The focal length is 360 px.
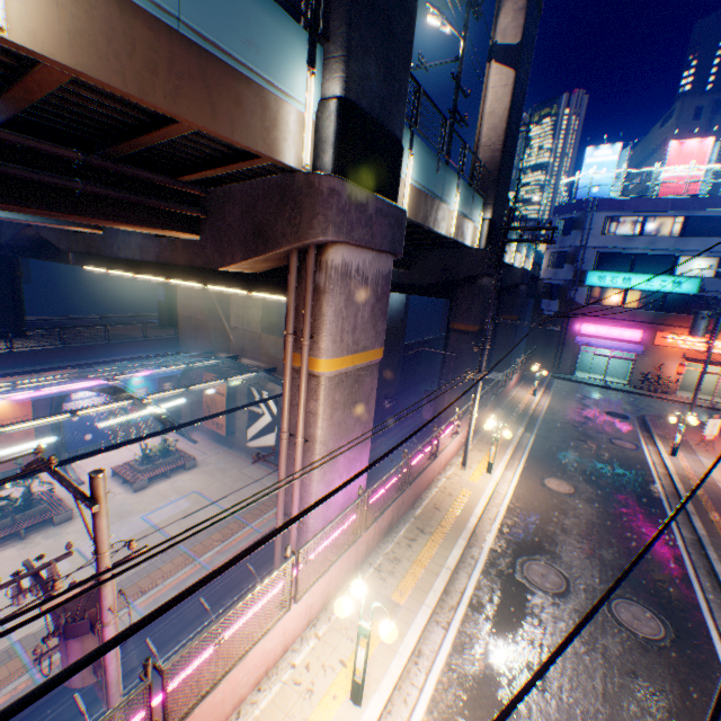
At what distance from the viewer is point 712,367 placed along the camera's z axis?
3150 cm

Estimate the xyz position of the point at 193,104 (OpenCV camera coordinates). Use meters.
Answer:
(-2.65, -4.07, 5.72)

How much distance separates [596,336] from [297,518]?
3790cm

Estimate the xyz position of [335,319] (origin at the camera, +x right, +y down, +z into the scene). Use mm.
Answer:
(-627, -1018, 8922)

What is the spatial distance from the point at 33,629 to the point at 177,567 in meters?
4.74

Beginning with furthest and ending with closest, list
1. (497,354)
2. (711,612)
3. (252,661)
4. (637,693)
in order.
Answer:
(497,354)
(711,612)
(637,693)
(252,661)

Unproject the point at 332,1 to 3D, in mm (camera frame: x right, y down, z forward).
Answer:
(-572, -7442, 7477)

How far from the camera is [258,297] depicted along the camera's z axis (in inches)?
923

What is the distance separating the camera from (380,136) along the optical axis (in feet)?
29.2

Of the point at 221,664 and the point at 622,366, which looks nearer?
the point at 221,664

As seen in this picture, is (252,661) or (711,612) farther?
(711,612)

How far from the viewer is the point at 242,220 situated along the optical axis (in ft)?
29.3

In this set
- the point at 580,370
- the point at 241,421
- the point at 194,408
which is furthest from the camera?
the point at 580,370

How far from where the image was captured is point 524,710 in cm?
660

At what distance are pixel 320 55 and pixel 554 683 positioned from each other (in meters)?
13.7

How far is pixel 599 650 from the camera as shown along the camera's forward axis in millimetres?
7867

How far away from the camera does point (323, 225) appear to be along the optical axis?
792 cm

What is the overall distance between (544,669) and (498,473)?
13680mm

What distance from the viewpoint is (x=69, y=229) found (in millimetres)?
13070

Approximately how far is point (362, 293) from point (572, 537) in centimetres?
1019

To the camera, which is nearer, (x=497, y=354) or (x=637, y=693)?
(x=637, y=693)

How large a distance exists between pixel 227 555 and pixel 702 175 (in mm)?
41772

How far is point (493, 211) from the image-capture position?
19.4 metres
